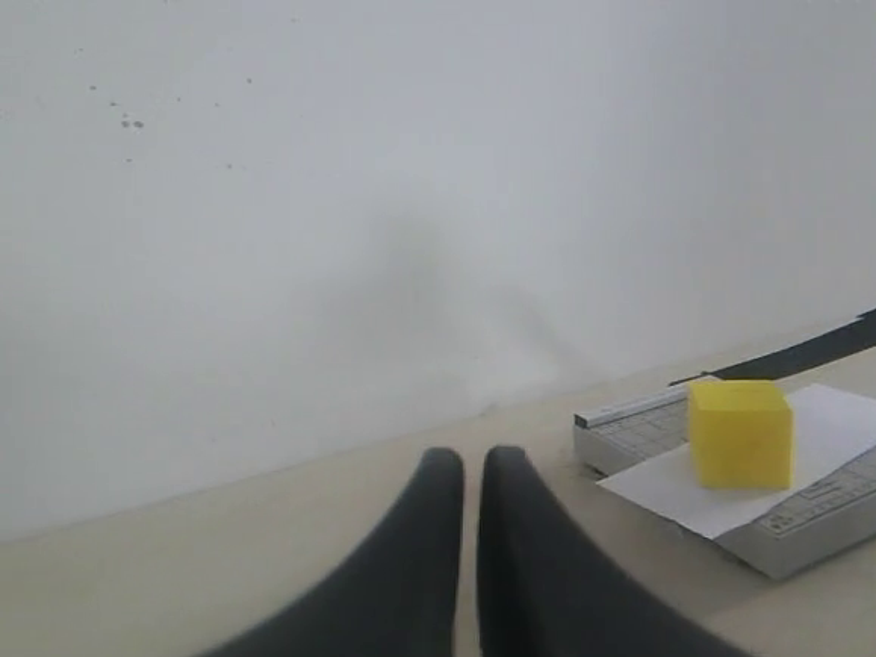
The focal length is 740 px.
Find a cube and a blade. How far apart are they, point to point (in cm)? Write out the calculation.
Cube: pixel (740, 433), depth: about 52.1 cm
Blade: pixel (846, 338), depth: about 60.9 cm
Offset across the image: about 13.3 cm
Depth offset = 60.9 - 52.1 = 8.8 cm
Total distance = sqrt(offset across the image^2 + depth offset^2) = sqrt(13.3^2 + 8.8^2) = 15.9 cm
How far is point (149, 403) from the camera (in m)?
0.63
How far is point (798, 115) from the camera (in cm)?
88.8
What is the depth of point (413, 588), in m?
0.07
